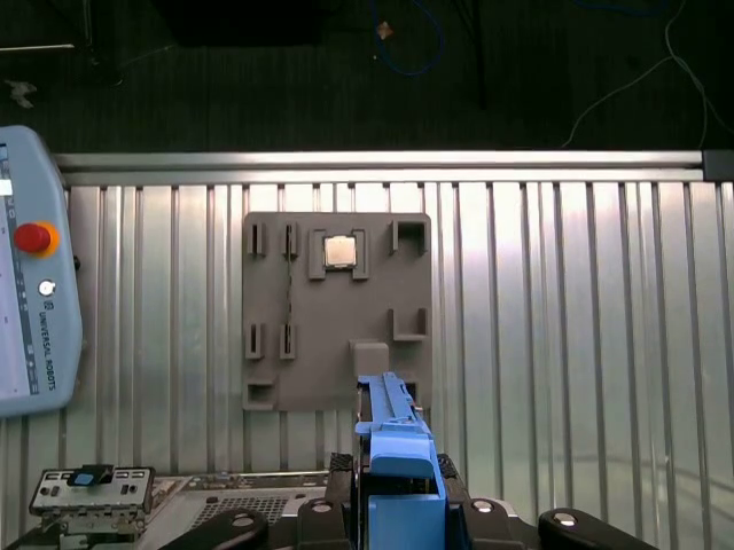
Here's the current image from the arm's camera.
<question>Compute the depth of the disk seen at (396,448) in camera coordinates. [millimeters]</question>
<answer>Approx. 122 millimeters</answer>
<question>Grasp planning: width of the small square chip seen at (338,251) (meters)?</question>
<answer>Approx. 0.033 meters</answer>
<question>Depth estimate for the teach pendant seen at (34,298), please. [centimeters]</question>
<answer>Approx. 45.6 centimeters</answer>
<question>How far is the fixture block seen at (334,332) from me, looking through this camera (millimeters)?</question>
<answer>Approx. 496 millimeters</answer>
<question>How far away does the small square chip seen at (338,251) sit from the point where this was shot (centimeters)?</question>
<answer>Approx. 48.9 centimeters</answer>
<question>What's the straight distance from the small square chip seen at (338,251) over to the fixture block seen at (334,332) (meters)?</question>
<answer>Approx. 0.089 meters</answer>
